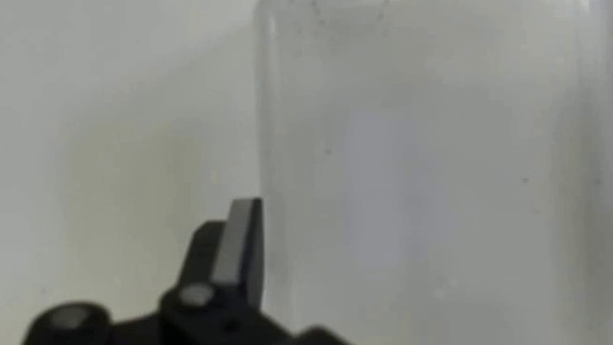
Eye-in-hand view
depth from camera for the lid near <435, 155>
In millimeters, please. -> 207 millimeters from the camera.
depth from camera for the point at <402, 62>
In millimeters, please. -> 206 millimeters from the camera.
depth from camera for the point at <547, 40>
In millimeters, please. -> 198 millimeters from the camera.
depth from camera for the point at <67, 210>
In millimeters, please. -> 243 millimeters from the camera.
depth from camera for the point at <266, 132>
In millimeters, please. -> 222 millimeters from the camera.
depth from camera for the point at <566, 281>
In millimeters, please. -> 209 millimeters from the camera.
